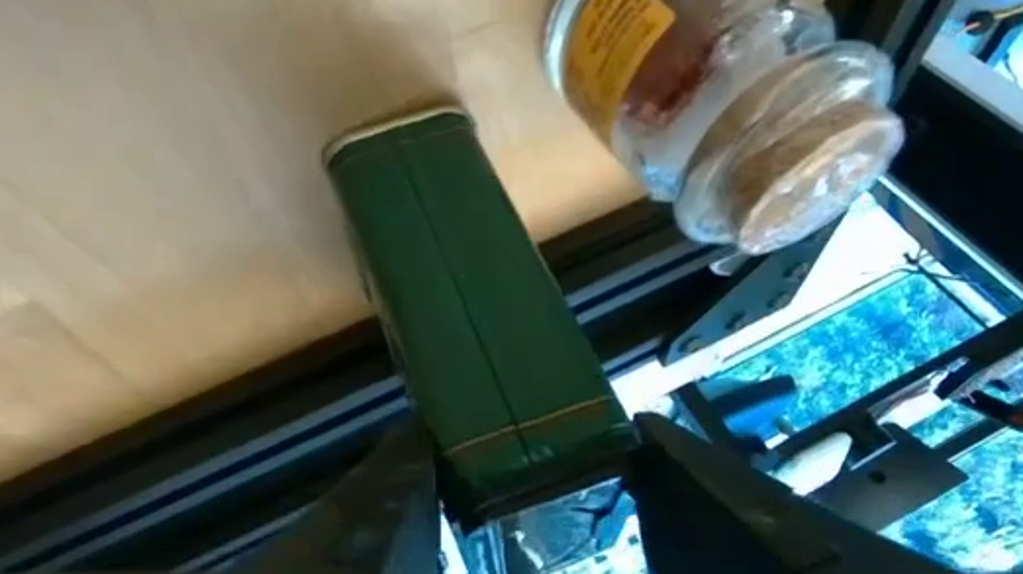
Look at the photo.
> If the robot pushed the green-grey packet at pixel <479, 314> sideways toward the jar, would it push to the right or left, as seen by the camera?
right
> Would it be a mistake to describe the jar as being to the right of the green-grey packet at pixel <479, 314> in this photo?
no
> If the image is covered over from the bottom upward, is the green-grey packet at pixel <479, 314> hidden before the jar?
yes
